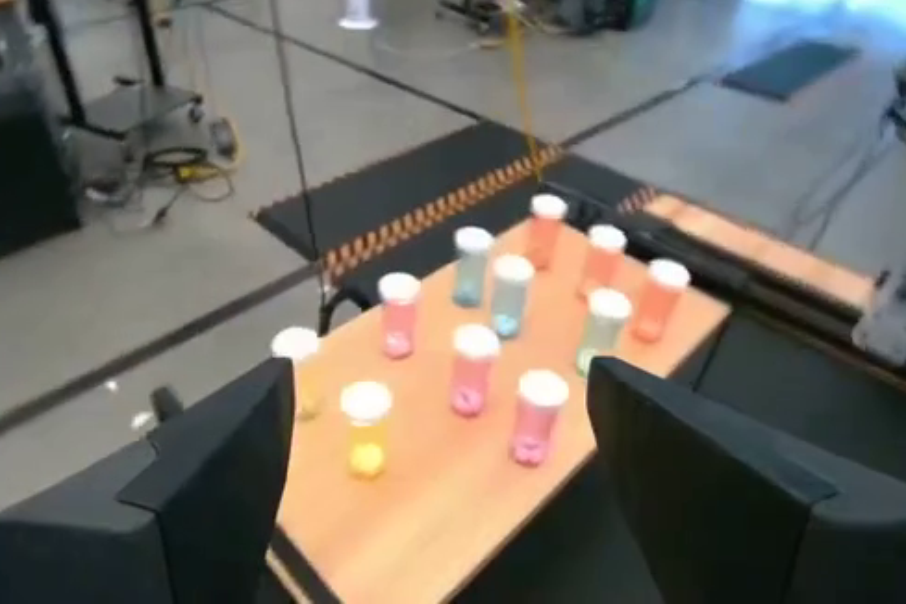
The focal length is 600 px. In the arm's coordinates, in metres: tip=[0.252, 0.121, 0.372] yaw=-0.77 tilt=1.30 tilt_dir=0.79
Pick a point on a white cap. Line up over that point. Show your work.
White cap: at (367, 393)
Where the gripper would land: below the image
Gap right in the image ≈ -0.022 m
Gap up in the image ≈ 0.158 m
Image right, in the arm's axes = (cos(yaw), sin(yaw)) = (cos(-0.77), sin(-0.77)) = (0.718, -0.696)
Image up, in the arm's axes = (-sin(yaw), cos(yaw)) = (0.696, 0.718)
Move = gap right × image right + gap up × image up = -0.022 × (0.718, -0.696) + 0.158 × (0.696, 0.718) = (0.094, 0.129) m
New position = tip + move = (0.252, 0.121) + (0.094, 0.129) = (0.346, 0.250) m
Distance to move = √(0.094² + 0.129²) = 0.160 m
Lined up already (within 0.02 m)? 0.160 ≥ 0.02, so no
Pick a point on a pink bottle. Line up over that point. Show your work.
Pink bottle: at (475, 341)
Where the gripper would land: below the image
Gap right in the image ≈ 0.042 m
Gap up in the image ≈ 0.201 m
Image right, in the arm's axes = (cos(yaw), sin(yaw)) = (cos(-0.77), sin(-0.77)) = (0.718, -0.696)
Image up, in the arm's axes = (-sin(yaw), cos(yaw)) = (0.696, 0.718)
Move = gap right × image right + gap up × image up = 0.042 × (0.718, -0.696) + 0.201 × (0.696, 0.718) = (0.170, 0.115) m
New position = tip + move = (0.252, 0.121) + (0.170, 0.115) = (0.422, 0.236) m
Distance to move = √(0.170² + 0.115²) = 0.205 m
Lined up already (within 0.02 m)? 0.205 ≥ 0.02, so no
